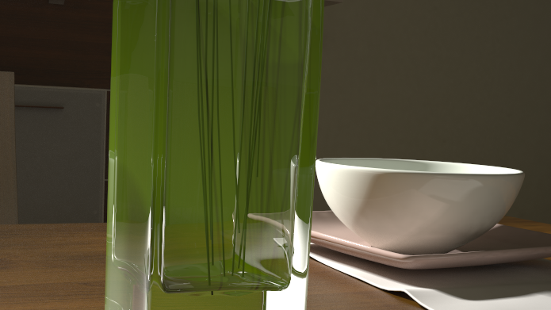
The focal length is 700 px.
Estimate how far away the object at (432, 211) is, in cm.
83.3
